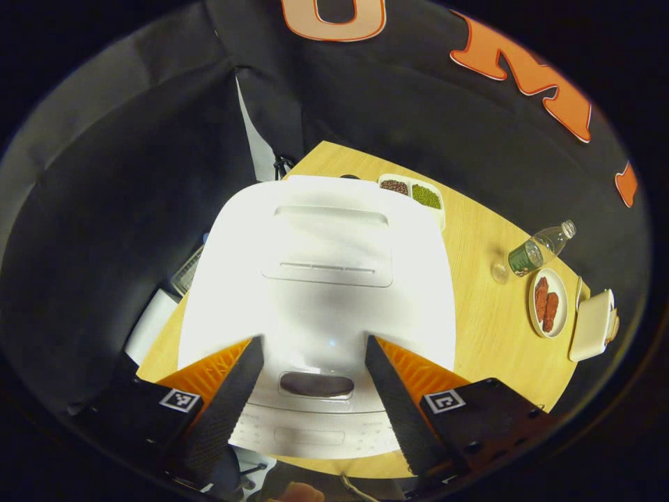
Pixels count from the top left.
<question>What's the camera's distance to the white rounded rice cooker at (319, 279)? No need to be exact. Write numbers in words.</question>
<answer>Eighteen centimetres.</answer>
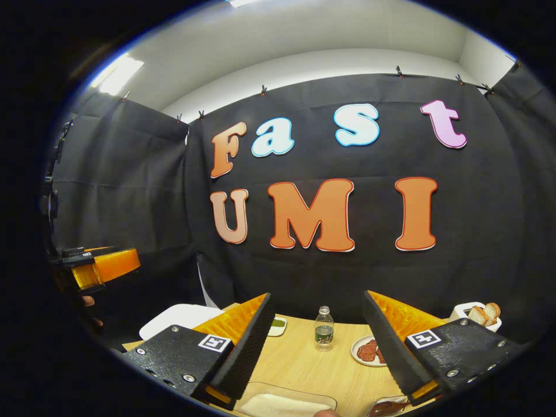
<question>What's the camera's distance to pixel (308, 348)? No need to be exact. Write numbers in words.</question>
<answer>Forty-five centimetres.</answer>
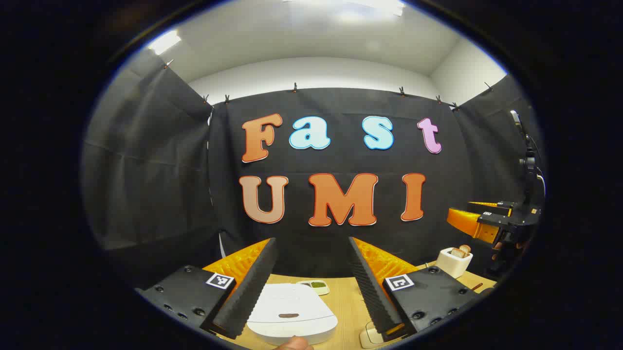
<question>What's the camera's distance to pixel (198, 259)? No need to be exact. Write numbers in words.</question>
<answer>Sixty-four centimetres.</answer>
